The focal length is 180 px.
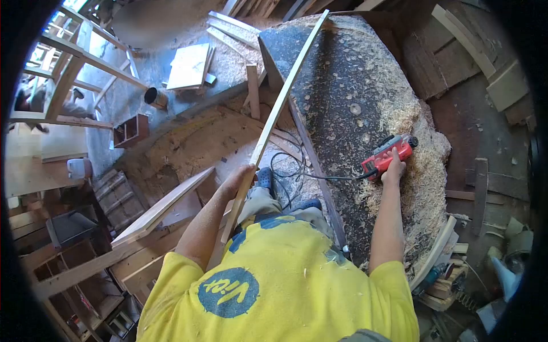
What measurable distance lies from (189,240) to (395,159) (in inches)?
23.84

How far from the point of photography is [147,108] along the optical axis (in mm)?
1007

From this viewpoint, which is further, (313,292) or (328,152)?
(328,152)

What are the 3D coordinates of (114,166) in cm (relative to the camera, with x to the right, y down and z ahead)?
(-153.2, -5.7, 116.3)

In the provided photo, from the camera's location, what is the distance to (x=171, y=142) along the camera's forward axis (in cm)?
135.4

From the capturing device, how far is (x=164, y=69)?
103.4 cm

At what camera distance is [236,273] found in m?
0.194

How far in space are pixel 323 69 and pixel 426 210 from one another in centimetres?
79.5

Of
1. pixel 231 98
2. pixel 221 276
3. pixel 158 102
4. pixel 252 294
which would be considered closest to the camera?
pixel 252 294

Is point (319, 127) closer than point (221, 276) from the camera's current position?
No

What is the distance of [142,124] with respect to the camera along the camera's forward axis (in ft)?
3.434

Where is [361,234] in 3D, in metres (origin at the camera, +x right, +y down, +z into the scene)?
(0.352, 0.254, 0.613)

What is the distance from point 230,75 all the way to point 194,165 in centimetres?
82.3

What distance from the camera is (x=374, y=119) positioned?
0.605 metres

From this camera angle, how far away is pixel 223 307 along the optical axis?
0.144 metres

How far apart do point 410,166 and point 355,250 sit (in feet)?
1.382

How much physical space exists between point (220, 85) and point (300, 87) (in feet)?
2.222

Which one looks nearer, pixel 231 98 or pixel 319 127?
pixel 319 127

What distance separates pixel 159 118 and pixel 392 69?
1.538 m

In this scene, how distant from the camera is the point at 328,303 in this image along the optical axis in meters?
0.163

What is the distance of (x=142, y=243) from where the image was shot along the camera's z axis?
1.498 ft

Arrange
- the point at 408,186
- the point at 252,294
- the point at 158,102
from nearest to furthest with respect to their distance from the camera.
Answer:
the point at 252,294 < the point at 408,186 < the point at 158,102

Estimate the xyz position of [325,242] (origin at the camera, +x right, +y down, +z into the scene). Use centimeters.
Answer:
(12.3, 16.6, 37.9)
